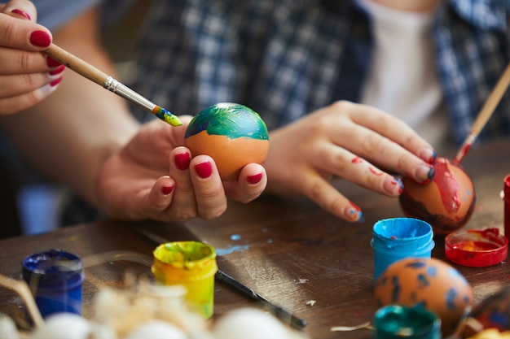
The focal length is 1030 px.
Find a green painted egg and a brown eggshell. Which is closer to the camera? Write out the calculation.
Green painted egg: pixel (228, 137), depth ≈ 60.9 cm
Brown eggshell: pixel (426, 289), depth ≈ 51.8 cm
Compare the depths: 51.8 < 60.9
Answer: brown eggshell
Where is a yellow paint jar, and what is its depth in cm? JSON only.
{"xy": [188, 271], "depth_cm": 53.7}
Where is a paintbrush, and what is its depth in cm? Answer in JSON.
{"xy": [242, 289], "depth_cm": 58.4}
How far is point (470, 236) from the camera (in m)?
0.648
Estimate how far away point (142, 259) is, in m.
0.635
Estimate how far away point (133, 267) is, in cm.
62.2
